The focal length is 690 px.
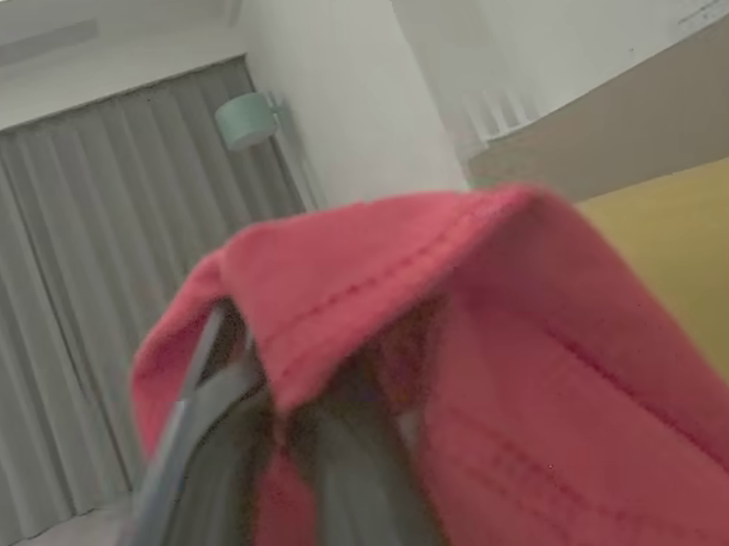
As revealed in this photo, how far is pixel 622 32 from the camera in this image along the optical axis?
1.723 metres

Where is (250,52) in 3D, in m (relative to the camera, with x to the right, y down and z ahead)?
(-0.663, -1.296, 3.890)

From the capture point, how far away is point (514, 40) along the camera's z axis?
6.899 feet

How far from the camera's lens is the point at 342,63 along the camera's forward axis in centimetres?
263.9

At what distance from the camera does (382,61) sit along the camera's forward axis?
7.544 ft

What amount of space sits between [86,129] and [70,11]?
684mm

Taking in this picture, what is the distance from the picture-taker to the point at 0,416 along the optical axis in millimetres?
3439

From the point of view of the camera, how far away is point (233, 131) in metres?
3.379

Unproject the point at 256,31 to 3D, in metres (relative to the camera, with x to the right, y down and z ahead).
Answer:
(-0.583, -1.316, 3.598)

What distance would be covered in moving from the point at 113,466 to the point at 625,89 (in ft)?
10.427

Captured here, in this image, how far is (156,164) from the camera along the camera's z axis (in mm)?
3810

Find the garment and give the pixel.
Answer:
(569, 482)

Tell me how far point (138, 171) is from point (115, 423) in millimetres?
1395

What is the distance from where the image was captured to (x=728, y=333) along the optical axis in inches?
37.47
